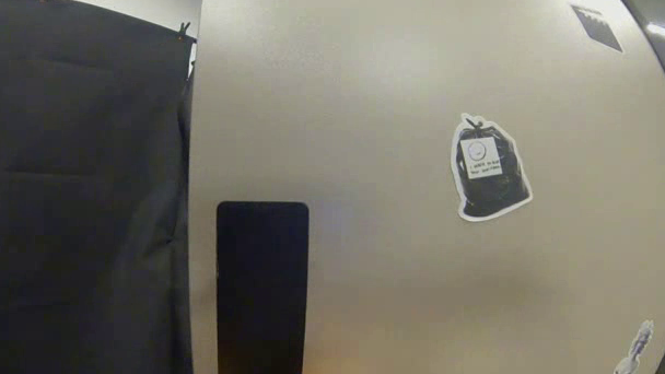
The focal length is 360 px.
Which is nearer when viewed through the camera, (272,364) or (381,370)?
(272,364)

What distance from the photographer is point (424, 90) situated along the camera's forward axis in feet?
0.530

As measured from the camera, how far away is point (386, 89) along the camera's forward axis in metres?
0.162

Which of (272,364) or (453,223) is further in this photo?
(453,223)

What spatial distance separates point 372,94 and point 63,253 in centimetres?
84.3

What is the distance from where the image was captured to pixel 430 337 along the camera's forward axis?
5.58 inches

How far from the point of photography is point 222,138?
0.529 ft

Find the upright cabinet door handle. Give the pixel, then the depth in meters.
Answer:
(261,337), 0.112 meters

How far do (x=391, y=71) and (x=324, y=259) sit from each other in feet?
0.350

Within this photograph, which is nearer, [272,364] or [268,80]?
[272,364]

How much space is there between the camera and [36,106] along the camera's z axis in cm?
61.2

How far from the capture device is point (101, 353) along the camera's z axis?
643mm

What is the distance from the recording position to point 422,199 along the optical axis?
153mm

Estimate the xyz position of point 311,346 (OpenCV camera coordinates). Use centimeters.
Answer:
(-0.7, 8.4, 14.8)

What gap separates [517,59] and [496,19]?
0.109 feet

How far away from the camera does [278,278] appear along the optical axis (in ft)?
0.377

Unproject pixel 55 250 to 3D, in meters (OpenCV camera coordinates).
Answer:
(-0.650, 0.154, 0.625)

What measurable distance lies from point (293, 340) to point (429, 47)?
165 millimetres
